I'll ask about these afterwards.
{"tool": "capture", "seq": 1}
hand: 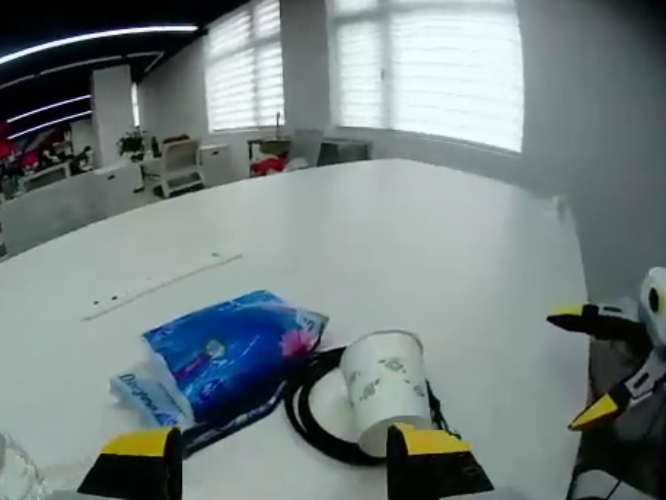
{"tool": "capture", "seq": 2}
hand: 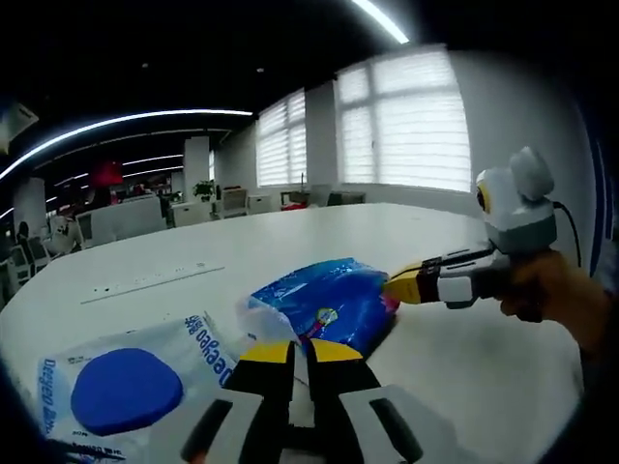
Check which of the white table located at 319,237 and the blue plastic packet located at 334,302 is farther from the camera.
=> white table
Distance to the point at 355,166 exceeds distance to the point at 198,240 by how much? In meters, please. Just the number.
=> 1.804
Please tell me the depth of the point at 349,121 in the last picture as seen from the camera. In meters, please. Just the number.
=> 2.260
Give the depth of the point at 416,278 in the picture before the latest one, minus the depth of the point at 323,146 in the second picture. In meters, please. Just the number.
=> -2.153
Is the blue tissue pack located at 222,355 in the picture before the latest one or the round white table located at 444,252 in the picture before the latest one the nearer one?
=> blue tissue pack
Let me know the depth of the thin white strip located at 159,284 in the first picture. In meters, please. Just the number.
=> 0.442
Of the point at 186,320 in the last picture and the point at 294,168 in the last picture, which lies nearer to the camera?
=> point at 186,320 in the last picture
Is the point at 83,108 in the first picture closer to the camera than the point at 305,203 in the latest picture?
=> no
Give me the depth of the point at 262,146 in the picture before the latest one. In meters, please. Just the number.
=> 2.808
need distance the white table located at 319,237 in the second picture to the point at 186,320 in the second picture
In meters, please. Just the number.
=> 0.434
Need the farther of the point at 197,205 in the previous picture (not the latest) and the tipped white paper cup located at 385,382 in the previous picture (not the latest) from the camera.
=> point at 197,205 in the previous picture (not the latest)
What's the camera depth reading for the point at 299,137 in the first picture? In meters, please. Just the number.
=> 2.506
